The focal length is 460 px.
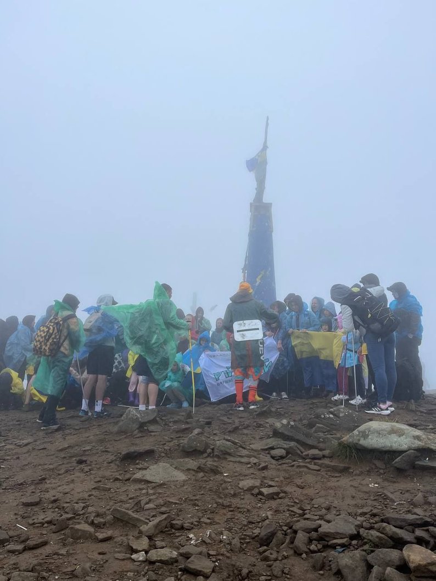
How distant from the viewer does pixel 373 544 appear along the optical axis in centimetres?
258

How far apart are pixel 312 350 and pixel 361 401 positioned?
1457 mm

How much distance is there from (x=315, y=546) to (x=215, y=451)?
1.92m

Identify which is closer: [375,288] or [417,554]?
[417,554]

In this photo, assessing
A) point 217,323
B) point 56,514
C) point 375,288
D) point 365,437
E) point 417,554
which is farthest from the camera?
point 217,323

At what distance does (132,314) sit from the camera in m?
7.14

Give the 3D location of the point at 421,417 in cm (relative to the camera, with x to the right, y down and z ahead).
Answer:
(285, 178, 649)

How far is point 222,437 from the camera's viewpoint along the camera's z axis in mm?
5043

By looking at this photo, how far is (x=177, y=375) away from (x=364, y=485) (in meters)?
5.15

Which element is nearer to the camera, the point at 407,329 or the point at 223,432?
the point at 223,432

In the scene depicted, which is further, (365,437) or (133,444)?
(133,444)

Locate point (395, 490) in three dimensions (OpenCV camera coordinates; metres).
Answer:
(1.33, 1.50, 3.48)

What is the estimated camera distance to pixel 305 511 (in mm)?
3129

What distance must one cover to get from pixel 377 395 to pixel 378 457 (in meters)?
2.86

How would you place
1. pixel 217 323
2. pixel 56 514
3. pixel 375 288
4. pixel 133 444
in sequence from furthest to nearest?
pixel 217 323, pixel 375 288, pixel 133 444, pixel 56 514

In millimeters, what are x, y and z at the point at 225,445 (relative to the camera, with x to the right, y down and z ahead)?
(78, 1515, 4531)

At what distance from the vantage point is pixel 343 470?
4016 millimetres

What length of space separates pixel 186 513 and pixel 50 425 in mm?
4198

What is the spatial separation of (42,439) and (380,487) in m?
4.24

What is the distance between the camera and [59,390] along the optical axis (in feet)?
22.1

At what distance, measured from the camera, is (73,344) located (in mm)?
6848

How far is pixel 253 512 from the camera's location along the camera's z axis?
317cm

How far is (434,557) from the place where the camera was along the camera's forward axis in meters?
2.26
